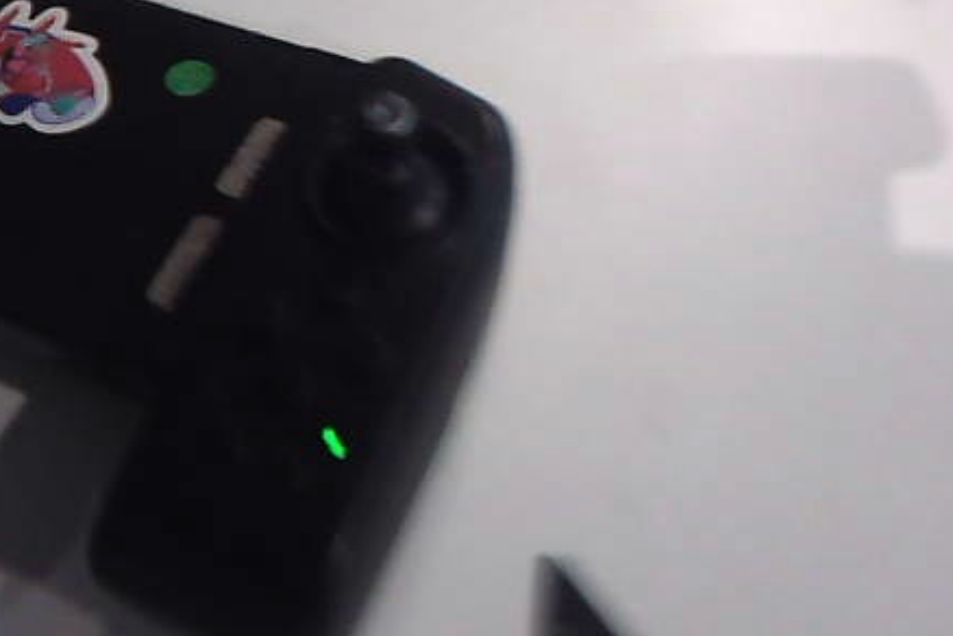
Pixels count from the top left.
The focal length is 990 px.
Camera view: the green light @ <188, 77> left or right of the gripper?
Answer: left
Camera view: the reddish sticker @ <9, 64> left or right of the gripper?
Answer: left
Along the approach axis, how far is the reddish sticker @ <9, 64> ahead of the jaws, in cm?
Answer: 12.8
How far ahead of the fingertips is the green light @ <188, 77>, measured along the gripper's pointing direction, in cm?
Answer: 12.2
